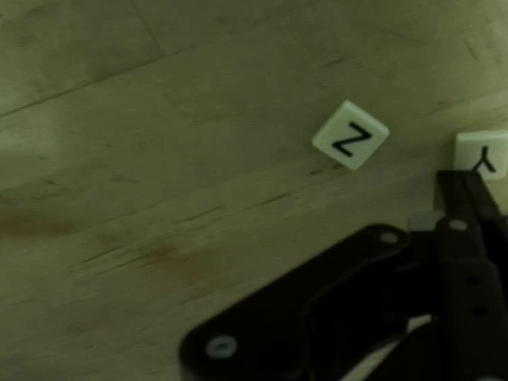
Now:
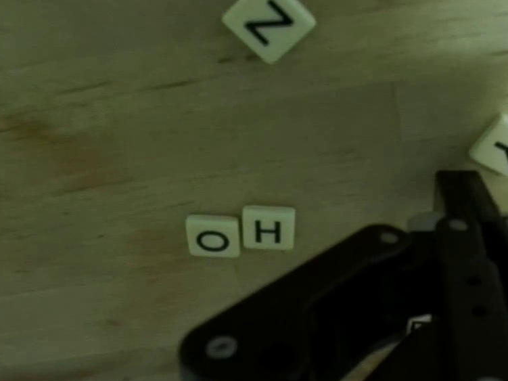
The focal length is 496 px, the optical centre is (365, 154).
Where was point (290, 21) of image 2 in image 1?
[369, 135]
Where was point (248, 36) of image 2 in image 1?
[335, 152]
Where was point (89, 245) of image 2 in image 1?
hidden
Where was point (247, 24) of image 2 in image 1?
[333, 144]
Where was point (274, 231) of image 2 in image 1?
hidden
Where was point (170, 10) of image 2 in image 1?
[268, 143]
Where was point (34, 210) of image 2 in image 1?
[163, 319]
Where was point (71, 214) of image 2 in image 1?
[193, 318]
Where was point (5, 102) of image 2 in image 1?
[137, 237]
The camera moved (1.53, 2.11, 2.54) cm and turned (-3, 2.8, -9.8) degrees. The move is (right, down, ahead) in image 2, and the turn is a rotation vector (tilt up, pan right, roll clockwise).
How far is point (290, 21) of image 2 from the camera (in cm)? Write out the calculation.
Match in image 1: (369, 135)
Lens distortion: small
With the camera's turn undone = (369, 135) rotated by (3, -2.8, 9.8) degrees = (350, 108)
Parallax in y = 108 - 21 = 87 px
Pixels from centre = 108 - 154 = -46 px
Depth = (focal length × move down - pixels from centre × move ahead) / parallax = (496 × 2.11 - (-46) × 2.54) / 87 = (1046.56 - (-116.84)) / 87 = 1163.4 / 87 = 13.4 cm
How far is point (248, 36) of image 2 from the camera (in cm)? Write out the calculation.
Match in image 1: (335, 152)
Lens distortion: small
With the camera's turn undone = (335, 152) rotated by (3, -2.8, 9.8) degrees = (314, 119)
Parallax in y = 119 - 36 = 83 px
Pixels from centre = 119 - 154 = -35 px
Depth = (focal length × move down - pixels from centre × move ahead) / parallax = (496 × 2.11 - (-35) × 2.54) / 83 = (1046.56 - (-88.9)) / 83 = 1135.46 / 83 = 13.7 cm
